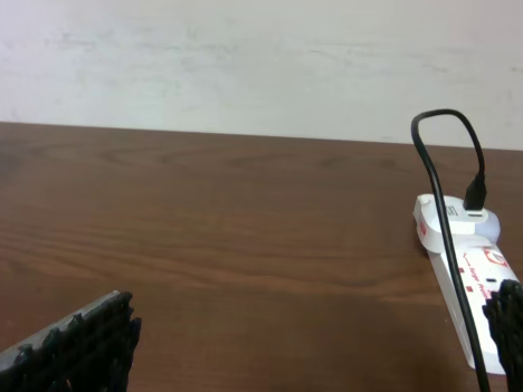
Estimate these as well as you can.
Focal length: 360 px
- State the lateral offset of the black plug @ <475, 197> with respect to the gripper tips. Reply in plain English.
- To be in line with the black plug @ <475, 197>, the fingertips should slide 16.0 centimeters to the right.
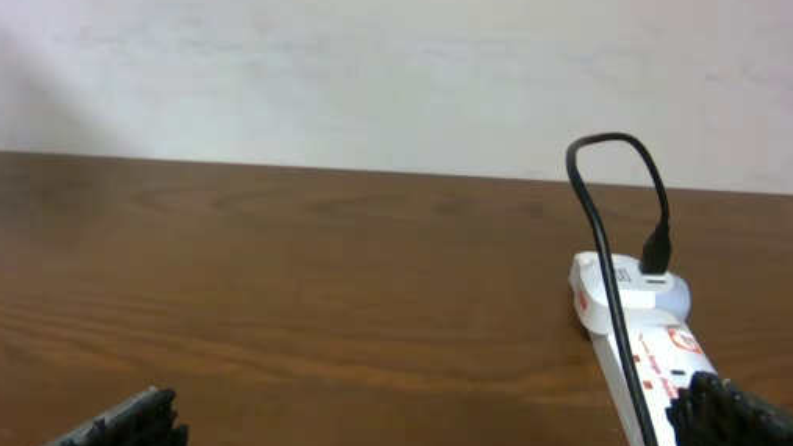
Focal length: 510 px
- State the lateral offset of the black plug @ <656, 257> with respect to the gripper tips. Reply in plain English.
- To be in line with the black plug @ <656, 257>, the fingertips should slide 16.0 centimeters to the right.
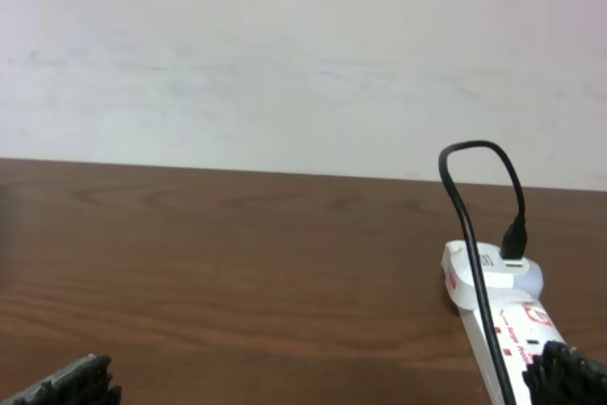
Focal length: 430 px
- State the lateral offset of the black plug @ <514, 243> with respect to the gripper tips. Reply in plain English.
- To be in line with the black plug @ <514, 243>, the fingertips should slide 16.0 centimeters to the right.
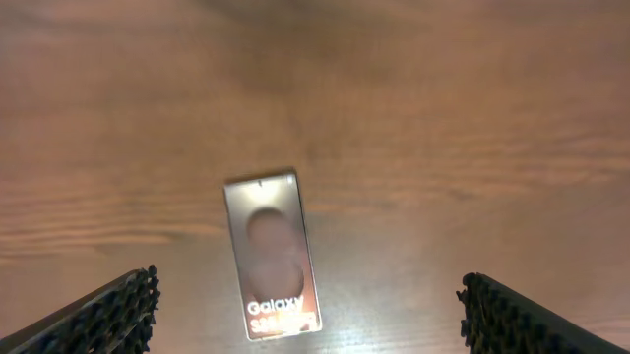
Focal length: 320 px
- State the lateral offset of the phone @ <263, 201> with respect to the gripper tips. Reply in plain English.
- To be in line with the phone @ <263, 201>, the fingertips should slide 5.6 centimeters to the left.
